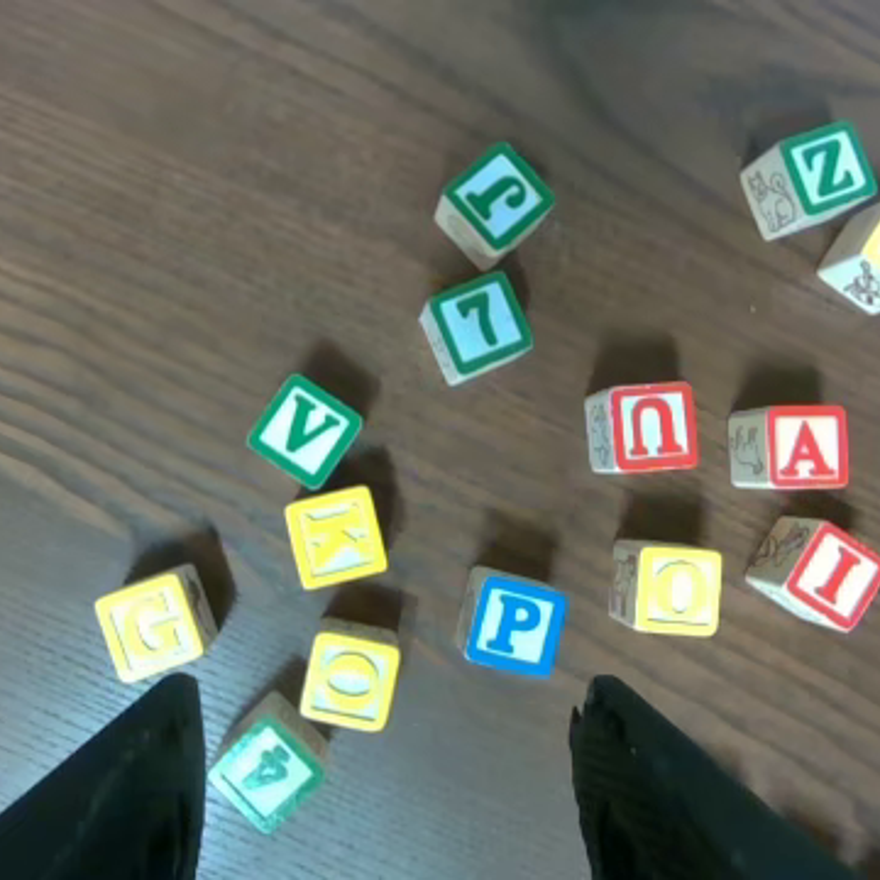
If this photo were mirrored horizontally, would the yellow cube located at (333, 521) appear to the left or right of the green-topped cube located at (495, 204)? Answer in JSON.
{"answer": "right"}

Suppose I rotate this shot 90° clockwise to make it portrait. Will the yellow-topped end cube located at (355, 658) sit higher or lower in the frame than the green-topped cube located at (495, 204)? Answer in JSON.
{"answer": "higher"}

